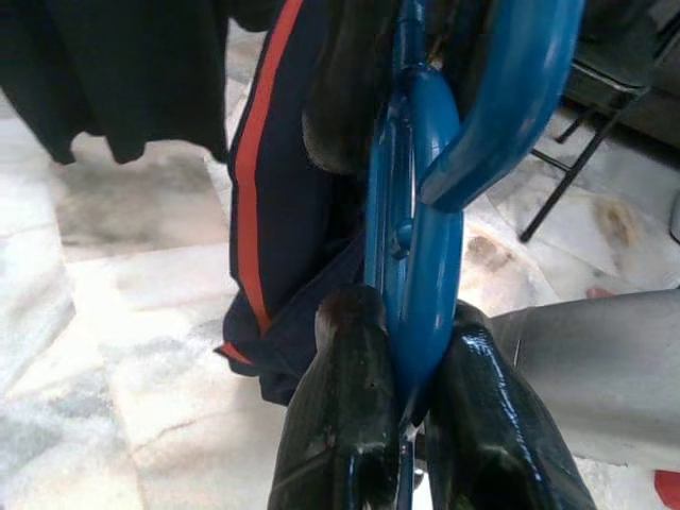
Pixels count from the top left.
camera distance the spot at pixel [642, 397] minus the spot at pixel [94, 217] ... -65.4 centimetres
